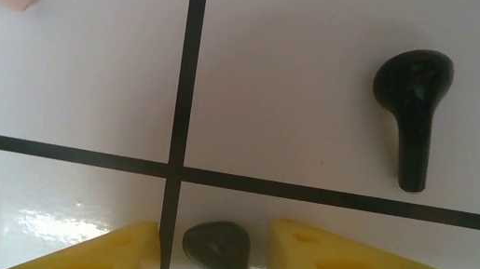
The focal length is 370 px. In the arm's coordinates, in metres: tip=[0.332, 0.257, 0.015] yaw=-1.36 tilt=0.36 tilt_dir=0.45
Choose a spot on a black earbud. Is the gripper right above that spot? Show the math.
Black earbud: pixel (413, 81)
Where the gripper would land: (212, 239)
Offset right in the picture ≈ 0.044 m
Offset up in the picture ≈ 0.040 m
Picture right, in the arm's axes = (cos(yaw), sin(yaw)) = (cos(-1.36), sin(-1.36)) = (0.209, -0.978)
Picture up, in the arm's axes = (-sin(yaw), cos(yaw)) = (0.978, 0.209)
Move = offset right * picture right + offset up * picture up = 0.044 * (0.209, -0.978) + 0.040 * (0.978, 0.209) = (0.048, -0.035) m
New position = tip + move = (0.332, 0.257) + (0.048, -0.035) = (0.380, 0.222) m
Length of the move = sqrt(0.048^2 + (-0.035)^2) = 0.059 m
Lined up (within 0.02 m)? 0.059 >= 0.02, so no
